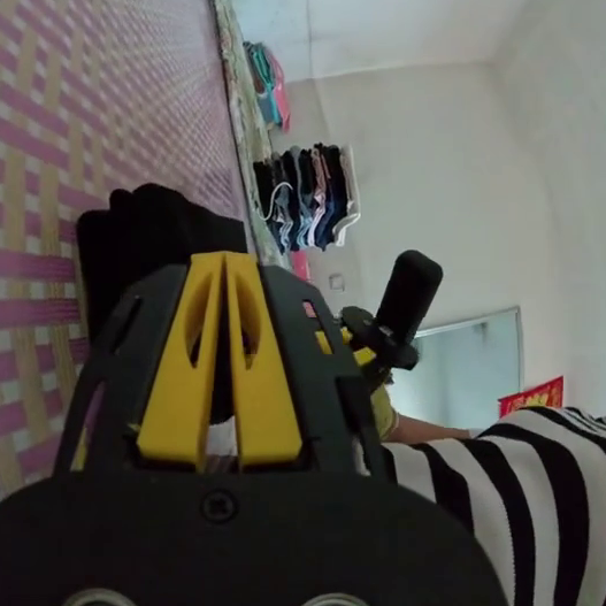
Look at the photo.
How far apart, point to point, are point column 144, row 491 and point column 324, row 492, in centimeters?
3.3 centimeters
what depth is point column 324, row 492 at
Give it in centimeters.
5.6 centimeters
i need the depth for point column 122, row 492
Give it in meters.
0.048 meters
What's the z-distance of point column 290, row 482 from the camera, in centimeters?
5.7 centimeters
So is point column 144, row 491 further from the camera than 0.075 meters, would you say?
no
